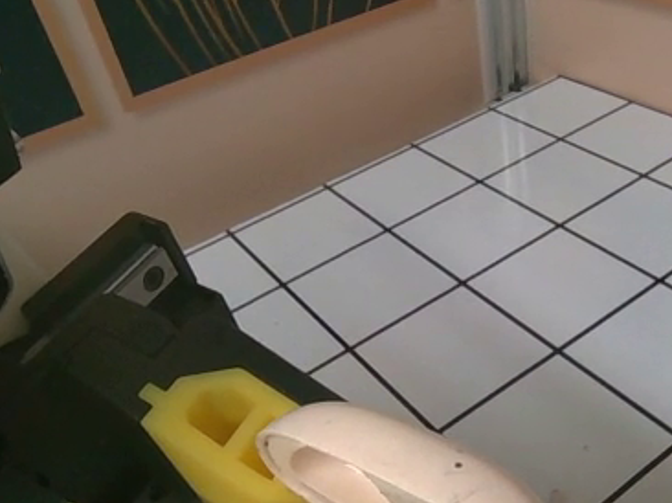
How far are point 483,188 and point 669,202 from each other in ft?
0.514

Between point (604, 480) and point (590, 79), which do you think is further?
point (590, 79)

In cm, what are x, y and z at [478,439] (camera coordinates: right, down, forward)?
(8.4, 11.0, 41.4)

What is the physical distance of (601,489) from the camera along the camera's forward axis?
0.368 meters

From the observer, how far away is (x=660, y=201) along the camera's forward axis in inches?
22.16

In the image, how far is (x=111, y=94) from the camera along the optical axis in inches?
25.30

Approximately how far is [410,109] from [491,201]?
22.4 centimetres

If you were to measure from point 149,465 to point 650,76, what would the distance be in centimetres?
65.2

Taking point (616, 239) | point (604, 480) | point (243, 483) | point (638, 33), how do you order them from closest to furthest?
point (243, 483), point (604, 480), point (616, 239), point (638, 33)

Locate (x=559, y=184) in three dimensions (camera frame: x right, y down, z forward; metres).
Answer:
(0.193, -0.058, 0.612)

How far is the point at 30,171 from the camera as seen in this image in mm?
634

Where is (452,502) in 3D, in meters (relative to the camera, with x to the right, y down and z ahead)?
(0.016, 0.035, 0.099)

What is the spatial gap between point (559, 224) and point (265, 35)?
0.322 meters

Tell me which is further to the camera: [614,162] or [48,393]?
[614,162]

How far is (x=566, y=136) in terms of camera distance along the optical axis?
2.209 feet

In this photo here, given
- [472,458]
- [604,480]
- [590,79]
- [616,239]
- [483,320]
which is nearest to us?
[472,458]

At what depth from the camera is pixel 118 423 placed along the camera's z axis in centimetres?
14.8

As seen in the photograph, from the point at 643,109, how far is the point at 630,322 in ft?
1.025

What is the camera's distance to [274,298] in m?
0.565

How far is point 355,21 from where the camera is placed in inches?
28.66

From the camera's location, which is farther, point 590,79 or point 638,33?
point 590,79

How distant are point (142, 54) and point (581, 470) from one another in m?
0.486

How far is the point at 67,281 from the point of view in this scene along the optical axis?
16.1 cm
